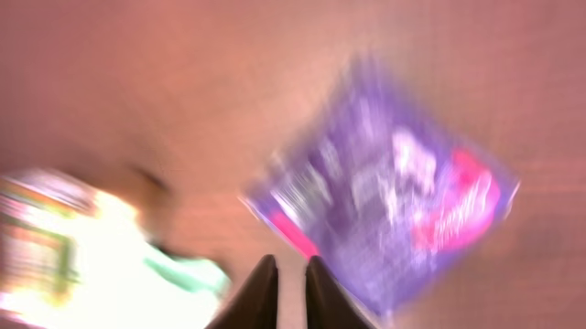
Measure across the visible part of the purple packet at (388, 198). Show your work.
Actual size: about 14.9 cm
Edge pixels: (312, 135), (458, 257)
Size in pixels = sqrt((458 - 312)^2 + (257 - 135)^2) = 190 px
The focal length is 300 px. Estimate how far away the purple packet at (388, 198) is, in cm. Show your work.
Distance from the camera = focal length * actual size / size in pixels = 300 * 14.9 / 190 = 23.5 cm
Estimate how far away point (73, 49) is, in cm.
26.3
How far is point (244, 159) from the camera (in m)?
0.25
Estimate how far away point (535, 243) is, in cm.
22.3
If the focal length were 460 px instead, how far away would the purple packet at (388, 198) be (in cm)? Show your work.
Distance from the camera = focal length * actual size / size in pixels = 460 * 14.9 / 190 = 36.1 cm
